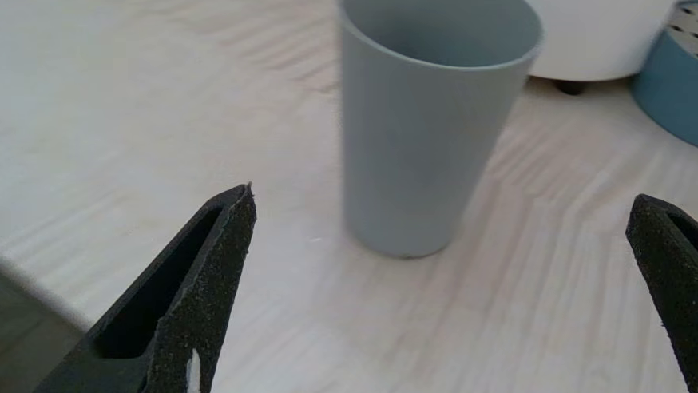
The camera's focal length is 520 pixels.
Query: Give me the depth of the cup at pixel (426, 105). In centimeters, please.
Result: 18.6 cm.
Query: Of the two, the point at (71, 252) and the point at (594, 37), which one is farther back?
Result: The point at (594, 37).
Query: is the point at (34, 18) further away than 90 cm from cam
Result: No.
